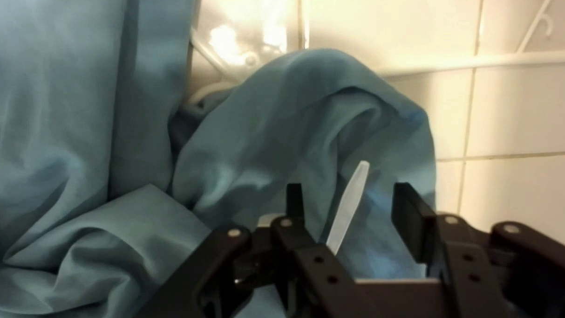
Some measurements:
- camera range to the surface at (348, 124): 7.2 inches
- the surface at (63, 227) compared to the surface at (312, 135), nearer: the surface at (63, 227)
- depth diff the surface at (390, 16) - the surface at (82, 34): 2.3 inches
- the surface at (154, 93) z-depth: 6.5 inches
